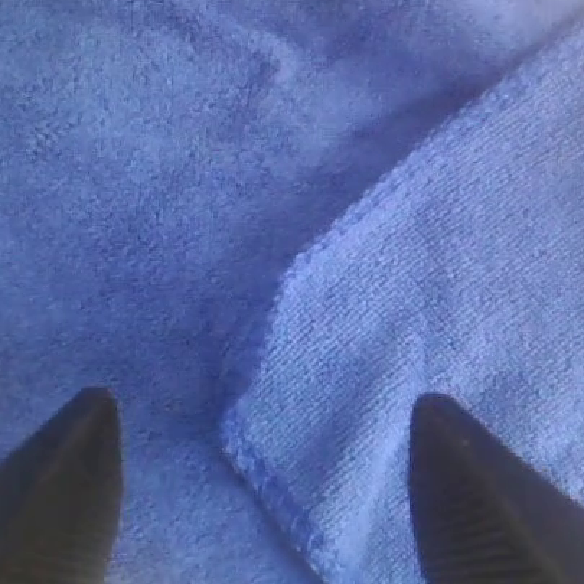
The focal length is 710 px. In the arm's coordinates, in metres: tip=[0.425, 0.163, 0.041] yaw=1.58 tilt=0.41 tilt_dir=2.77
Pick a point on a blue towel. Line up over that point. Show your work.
Blue towel: pixel (280, 189)
Where the gripper would land: (242, 423)
Error right in the image ≈ 0.007 m
Error up in the image ≈ 0.047 m
Image right, in the arm's axes = (cos(yaw), sin(yaw)) = (cos(1.58), sin(1.58)) = (-0.009, 1.000)
Image up, in the arm's axes = (-sin(yaw), cos(yaw)) = (-1.000, -0.009)
Move = error right * image right + error up * image up = 0.007 * (-0.009, 1.000) + 0.047 * (-1.000, -0.009) = (-0.047, 0.007) m
Goal = tip + move = (0.425, 0.163) + (-0.047, 0.007) = (0.378, 0.170) m
Length of the move = sqrt((-0.047)^2 + 0.007^2) = 0.048 m
Lined up already (within 0.02 m)? 0.048 >= 0.02, so no
